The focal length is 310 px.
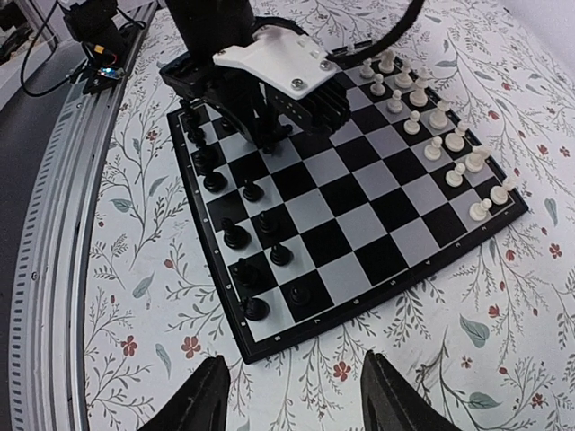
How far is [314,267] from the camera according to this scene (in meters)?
0.231

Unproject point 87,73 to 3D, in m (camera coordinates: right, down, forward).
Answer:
(-0.370, -0.258, 0.439)

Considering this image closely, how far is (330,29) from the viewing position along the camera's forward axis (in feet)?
1.288

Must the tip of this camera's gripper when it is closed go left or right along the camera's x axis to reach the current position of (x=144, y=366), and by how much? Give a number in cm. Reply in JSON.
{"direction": "left", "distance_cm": 12.7}

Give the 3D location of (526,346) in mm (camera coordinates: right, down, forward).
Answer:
(205, 114, 191)

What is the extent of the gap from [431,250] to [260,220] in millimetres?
137

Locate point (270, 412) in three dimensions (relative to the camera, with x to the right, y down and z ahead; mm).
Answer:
(-14, 152, 201)

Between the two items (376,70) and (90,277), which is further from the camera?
(376,70)

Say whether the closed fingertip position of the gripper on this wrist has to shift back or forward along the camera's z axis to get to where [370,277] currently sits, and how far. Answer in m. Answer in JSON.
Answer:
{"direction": "forward", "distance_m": 0.129}

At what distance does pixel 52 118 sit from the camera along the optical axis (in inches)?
15.58

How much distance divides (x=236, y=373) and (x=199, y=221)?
0.431 ft

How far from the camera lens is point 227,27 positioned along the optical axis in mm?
179

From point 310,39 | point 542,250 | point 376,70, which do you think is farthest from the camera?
point 376,70

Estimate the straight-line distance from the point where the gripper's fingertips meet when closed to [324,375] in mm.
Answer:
138

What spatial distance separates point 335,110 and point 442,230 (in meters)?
0.137

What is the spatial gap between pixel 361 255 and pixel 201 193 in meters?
0.150

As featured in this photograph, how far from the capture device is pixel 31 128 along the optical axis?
1.307 feet

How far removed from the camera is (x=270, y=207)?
257 millimetres

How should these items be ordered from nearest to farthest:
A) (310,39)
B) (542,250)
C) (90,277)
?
(310,39), (542,250), (90,277)

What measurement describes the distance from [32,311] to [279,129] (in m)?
0.346

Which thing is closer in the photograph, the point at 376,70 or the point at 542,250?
the point at 542,250

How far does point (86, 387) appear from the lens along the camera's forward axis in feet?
0.711

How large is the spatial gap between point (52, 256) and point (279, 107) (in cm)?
30.8

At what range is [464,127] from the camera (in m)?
0.234

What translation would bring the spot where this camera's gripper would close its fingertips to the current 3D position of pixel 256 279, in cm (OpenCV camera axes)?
(-2.6, -0.2, 13.6)

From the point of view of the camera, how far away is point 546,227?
231 millimetres

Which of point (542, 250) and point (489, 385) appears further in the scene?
point (542, 250)
